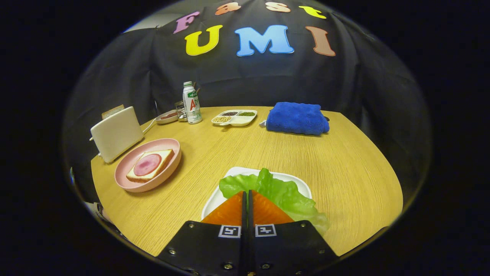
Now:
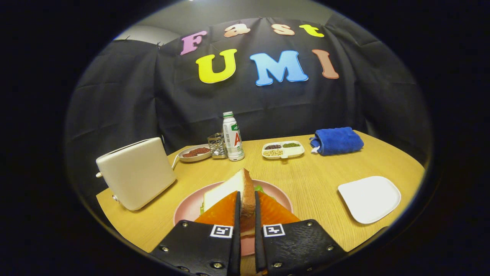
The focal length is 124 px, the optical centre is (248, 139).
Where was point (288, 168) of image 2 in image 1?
[220, 136]
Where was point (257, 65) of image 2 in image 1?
[241, 38]
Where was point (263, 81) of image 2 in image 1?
[244, 51]
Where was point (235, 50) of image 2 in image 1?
[221, 25]
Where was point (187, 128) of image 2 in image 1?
[174, 95]
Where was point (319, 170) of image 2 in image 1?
[246, 143]
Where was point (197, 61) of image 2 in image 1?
[186, 37]
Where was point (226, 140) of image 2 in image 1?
[185, 106]
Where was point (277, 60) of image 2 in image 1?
[262, 33]
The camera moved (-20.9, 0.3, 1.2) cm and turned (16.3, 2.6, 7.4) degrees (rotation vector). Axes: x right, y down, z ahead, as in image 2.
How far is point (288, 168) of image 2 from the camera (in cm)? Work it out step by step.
Same point in image 1: (220, 136)
Lens distortion: too large to triangulate
Depth by eye ~ 33.8 cm
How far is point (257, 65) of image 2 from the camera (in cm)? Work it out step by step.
Same point in image 1: (241, 38)
Lens distortion: too large to triangulate
Depth by eye ~ 63.2 cm
